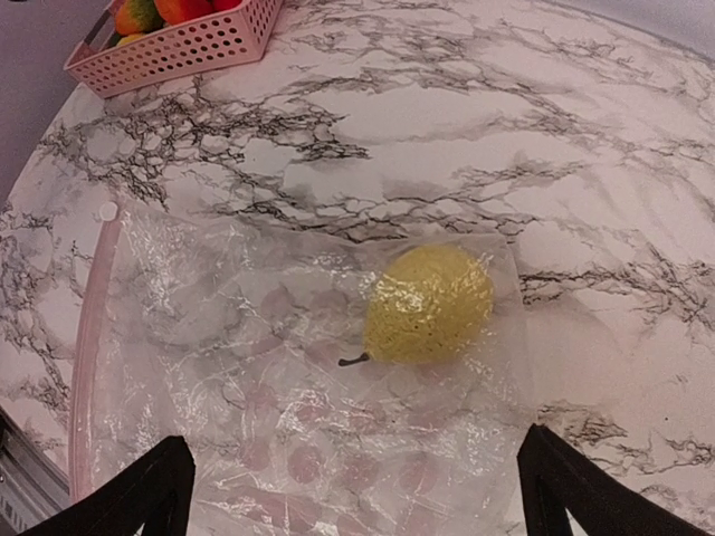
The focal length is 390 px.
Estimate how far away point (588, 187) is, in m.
0.284
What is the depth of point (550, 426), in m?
0.227
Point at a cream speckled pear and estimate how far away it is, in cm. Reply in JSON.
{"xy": [432, 296], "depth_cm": 20.4}
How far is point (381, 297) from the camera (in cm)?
22.1
